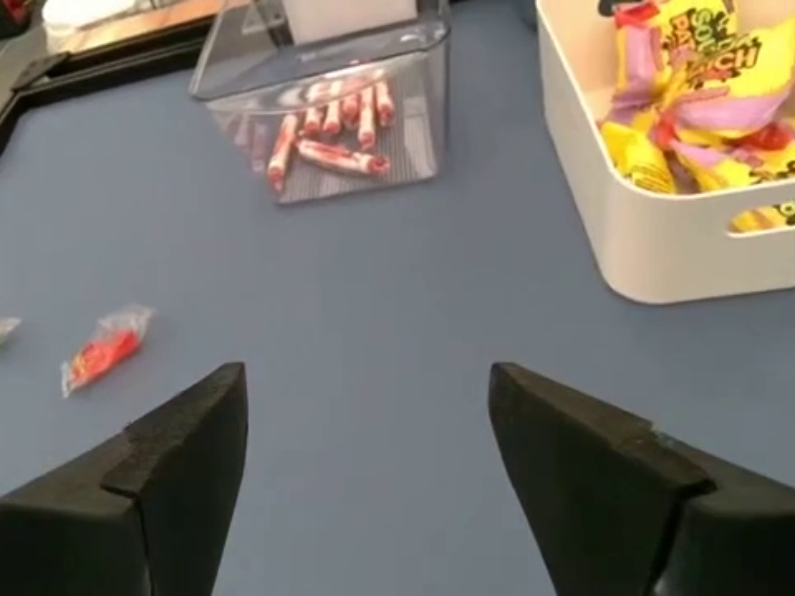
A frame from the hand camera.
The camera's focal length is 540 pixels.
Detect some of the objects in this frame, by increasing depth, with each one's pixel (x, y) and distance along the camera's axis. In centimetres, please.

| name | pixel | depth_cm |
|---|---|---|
| yellow candy bag | [631, 151] | 27.1 |
| red white candy roll | [351, 105] | 30.6 |
| red white candy roll | [385, 106] | 30.9 |
| clear plastic bin | [366, 110] | 31.0 |
| yellow candy bag | [650, 33] | 31.2 |
| red white candy roll | [312, 124] | 31.9 |
| red white candy roll | [332, 126] | 32.0 |
| red white candy roll | [366, 129] | 32.4 |
| red white candy roll | [279, 163] | 34.6 |
| red white candy roll | [338, 158] | 35.1 |
| red wrapped candy | [118, 336] | 35.1 |

